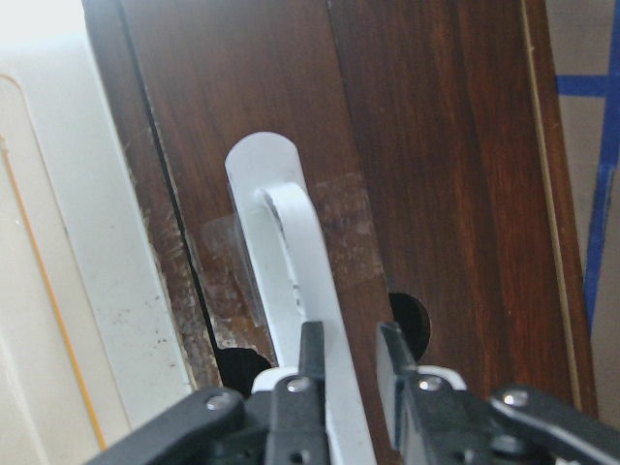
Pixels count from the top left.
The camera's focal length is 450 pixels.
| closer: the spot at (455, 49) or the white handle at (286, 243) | The white handle at (286, 243) |
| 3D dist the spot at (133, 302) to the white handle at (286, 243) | 7.1 centimeters |
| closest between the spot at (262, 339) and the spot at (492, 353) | The spot at (262, 339) |
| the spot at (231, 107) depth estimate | 18.1 centimeters |
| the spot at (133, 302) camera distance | 18.1 centimeters |
